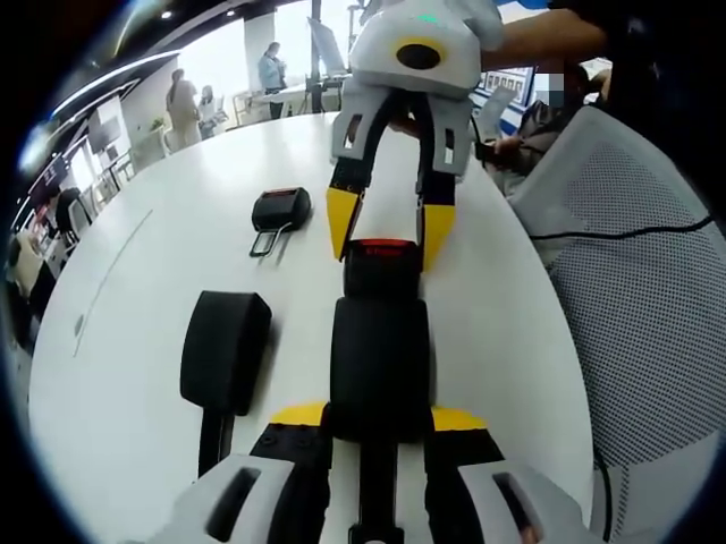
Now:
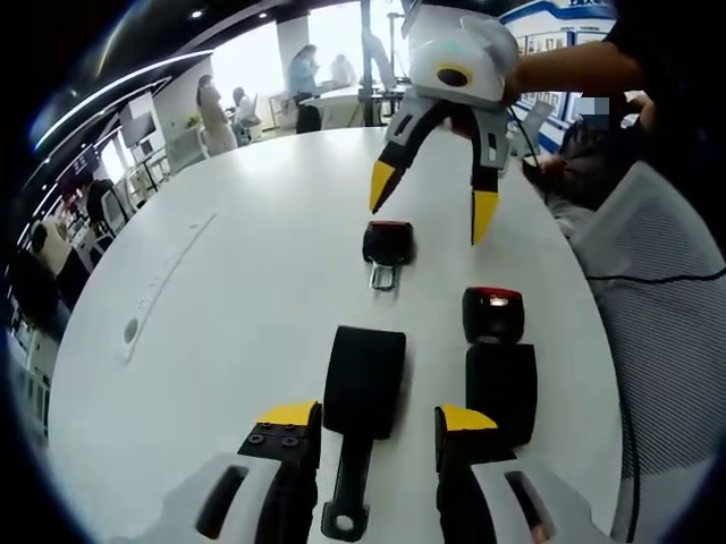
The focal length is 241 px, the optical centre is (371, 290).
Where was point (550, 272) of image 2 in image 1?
[480, 232]
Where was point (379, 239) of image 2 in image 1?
[269, 208]
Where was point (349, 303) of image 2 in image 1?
[236, 275]
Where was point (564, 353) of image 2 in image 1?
[496, 323]
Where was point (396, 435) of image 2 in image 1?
[261, 416]
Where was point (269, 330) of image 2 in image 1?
[168, 307]
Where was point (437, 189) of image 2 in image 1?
hidden
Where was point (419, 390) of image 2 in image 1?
[288, 365]
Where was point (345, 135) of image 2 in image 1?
[284, 124]
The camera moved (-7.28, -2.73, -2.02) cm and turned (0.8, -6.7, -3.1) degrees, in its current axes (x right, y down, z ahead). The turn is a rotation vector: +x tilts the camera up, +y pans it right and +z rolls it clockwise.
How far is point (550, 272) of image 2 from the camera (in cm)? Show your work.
Match in image 1: (480, 232)
Lens distortion: too large to triangulate
Estimated depth ~ 22.5 cm
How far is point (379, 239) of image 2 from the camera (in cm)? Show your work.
Match in image 1: (269, 208)
Lens distortion: too large to triangulate
Estimated depth ~ 22.8 cm
